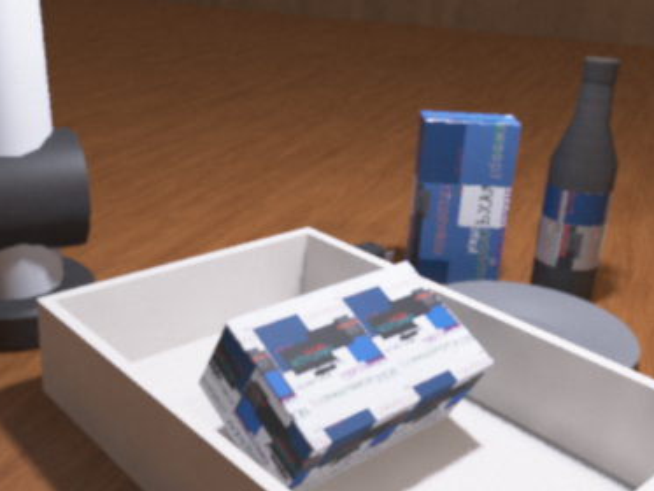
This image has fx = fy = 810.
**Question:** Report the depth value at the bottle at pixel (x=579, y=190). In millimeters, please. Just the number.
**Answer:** 750

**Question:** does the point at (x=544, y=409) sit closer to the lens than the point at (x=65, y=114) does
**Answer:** Yes

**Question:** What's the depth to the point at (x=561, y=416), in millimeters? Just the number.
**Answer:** 570

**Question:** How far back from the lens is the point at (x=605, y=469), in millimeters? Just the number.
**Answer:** 553

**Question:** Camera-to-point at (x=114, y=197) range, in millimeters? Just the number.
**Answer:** 1011

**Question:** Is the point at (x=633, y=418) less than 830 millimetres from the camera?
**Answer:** Yes

